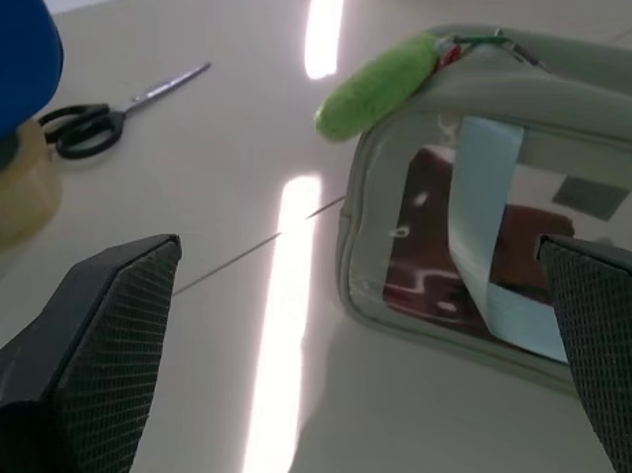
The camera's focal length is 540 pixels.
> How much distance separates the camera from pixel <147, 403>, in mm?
~84 millimeters.
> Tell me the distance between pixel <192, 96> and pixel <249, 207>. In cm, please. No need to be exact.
~15 centimeters.
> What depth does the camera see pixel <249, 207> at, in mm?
~383 millimeters.
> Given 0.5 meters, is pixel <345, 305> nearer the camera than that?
Yep.
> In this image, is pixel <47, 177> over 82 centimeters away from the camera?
Nope.
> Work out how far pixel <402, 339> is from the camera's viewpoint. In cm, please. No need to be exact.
~31 centimeters.
